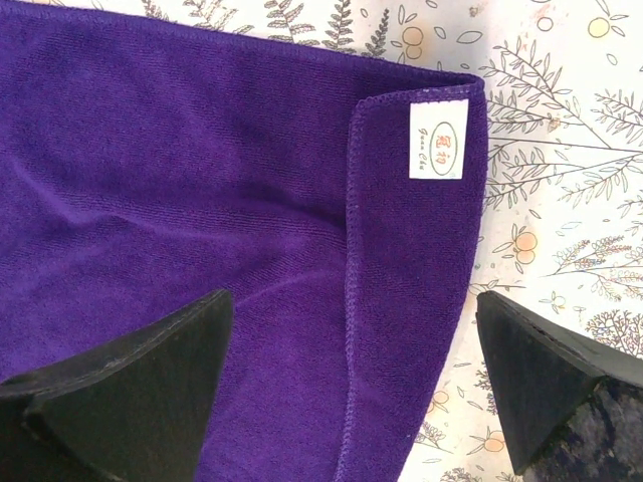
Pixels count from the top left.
(1) Estimate how far from the lens the purple towel is. [inches] Leave out the unit.
Solution: 8.4
(2) How wide does the white tag measure? [inches] Leave out the unit.
Solution: 0.9
(3) What depth would a depth sensor at the camera report for the white tag? [inches] Leave out the unit.
Solution: 7.1
(4) Need the white tag's length. [inches] Leave out the unit.
Solution: 1.4
